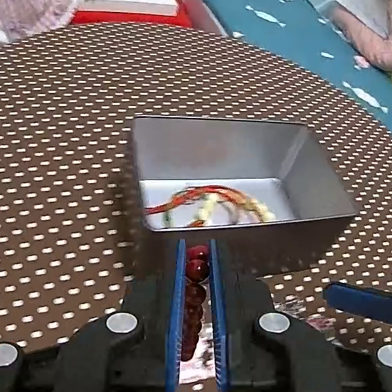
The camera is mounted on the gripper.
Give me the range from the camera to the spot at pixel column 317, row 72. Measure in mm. 1149 mm
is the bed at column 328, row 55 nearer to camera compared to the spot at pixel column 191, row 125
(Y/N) N
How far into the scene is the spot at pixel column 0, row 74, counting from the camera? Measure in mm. 354 mm
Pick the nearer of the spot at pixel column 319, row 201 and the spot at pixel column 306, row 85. the spot at pixel column 319, row 201
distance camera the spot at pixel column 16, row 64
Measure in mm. 370 mm
